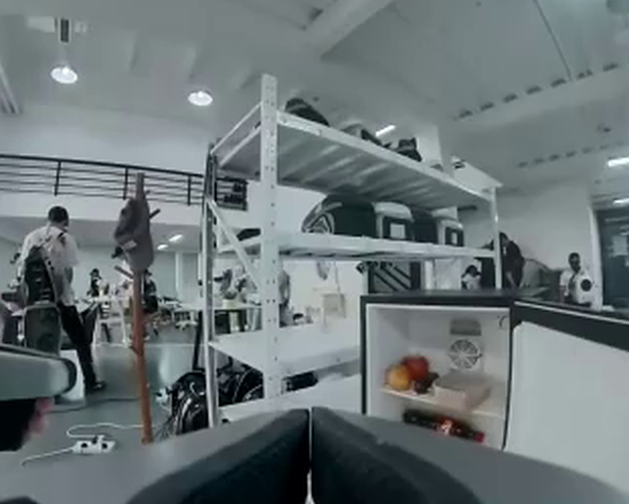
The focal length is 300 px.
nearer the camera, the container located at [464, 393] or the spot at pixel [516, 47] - the container located at [464, 393]
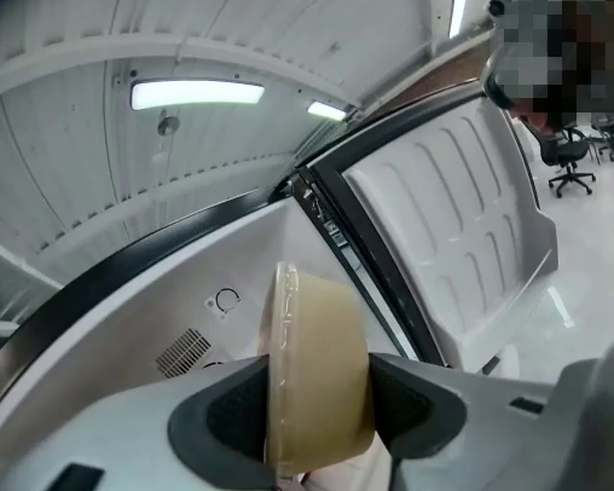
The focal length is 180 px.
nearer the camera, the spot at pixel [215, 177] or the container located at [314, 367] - the container located at [314, 367]
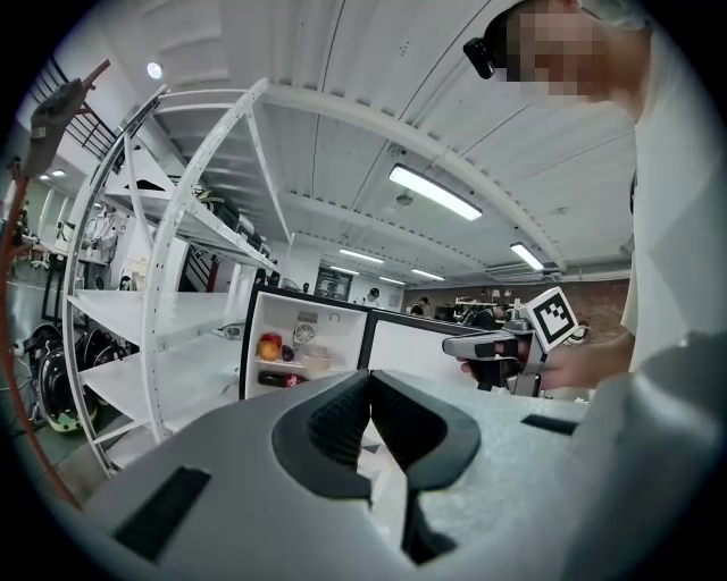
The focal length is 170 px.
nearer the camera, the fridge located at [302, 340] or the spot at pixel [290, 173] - the fridge located at [302, 340]
